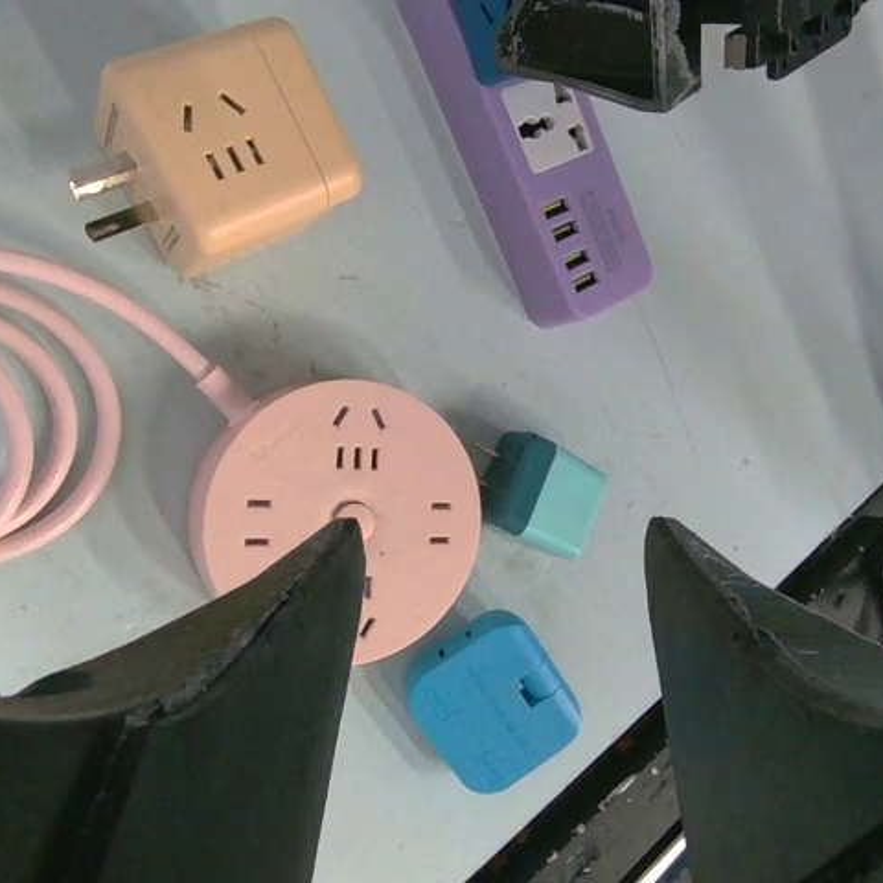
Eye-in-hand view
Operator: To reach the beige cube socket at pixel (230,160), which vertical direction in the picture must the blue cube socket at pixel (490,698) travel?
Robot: up
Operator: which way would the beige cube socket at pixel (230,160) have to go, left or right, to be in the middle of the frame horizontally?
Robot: right
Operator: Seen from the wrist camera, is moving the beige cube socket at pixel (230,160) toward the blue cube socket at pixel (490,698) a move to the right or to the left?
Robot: right
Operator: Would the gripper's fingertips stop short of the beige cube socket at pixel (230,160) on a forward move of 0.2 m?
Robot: no
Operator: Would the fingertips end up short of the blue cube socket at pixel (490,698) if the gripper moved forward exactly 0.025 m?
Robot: yes
